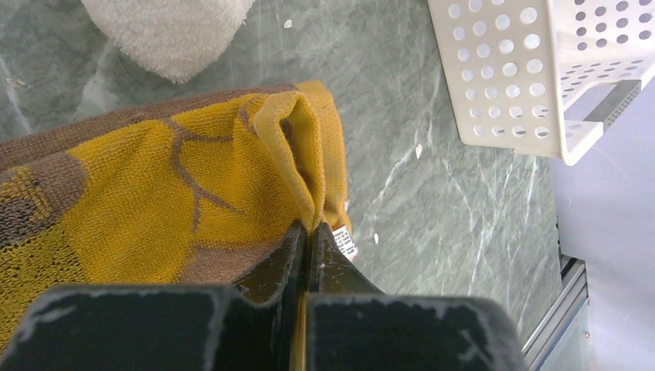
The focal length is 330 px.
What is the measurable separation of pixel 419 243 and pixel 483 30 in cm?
16.0

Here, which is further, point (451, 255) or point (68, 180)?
point (451, 255)

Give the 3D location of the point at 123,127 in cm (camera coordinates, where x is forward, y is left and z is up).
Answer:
(12.8, 7.8, 2.3)

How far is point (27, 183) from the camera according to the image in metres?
0.112

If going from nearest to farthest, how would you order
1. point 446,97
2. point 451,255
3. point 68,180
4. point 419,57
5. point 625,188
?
point 68,180, point 419,57, point 446,97, point 451,255, point 625,188

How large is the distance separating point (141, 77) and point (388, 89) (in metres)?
0.150

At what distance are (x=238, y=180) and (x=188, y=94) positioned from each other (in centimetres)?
5.2

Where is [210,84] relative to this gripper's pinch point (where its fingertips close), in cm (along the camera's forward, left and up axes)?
(1.5, 5.1, 6.8)

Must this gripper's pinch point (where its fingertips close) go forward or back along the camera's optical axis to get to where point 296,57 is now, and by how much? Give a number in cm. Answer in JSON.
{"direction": "forward", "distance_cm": 3.8}

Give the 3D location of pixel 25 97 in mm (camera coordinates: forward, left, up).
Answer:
(128, 117, 35)

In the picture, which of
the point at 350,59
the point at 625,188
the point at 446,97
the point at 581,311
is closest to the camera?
the point at 350,59

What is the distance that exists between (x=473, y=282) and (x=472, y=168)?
4.54 inches

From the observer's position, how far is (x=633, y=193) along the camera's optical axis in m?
0.388

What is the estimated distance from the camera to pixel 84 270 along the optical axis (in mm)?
129

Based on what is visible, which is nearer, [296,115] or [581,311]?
[296,115]

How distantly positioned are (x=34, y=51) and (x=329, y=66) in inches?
5.40

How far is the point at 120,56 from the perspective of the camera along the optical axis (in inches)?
5.60

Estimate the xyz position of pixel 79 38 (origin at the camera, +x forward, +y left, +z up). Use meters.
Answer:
(0.134, 0.100, 0.061)

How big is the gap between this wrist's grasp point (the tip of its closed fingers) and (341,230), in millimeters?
42

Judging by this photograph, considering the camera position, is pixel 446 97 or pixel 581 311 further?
pixel 581 311

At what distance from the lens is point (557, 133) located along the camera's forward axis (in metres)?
0.207

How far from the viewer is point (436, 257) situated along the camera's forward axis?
0.946 feet

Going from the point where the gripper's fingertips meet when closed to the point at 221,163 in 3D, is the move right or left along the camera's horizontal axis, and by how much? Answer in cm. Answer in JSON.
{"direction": "left", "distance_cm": 4.0}

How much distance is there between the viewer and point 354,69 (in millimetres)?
211

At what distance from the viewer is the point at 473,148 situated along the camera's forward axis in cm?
29.4

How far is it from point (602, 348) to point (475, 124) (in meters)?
0.542

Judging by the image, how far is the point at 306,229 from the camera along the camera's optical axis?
12.9 cm
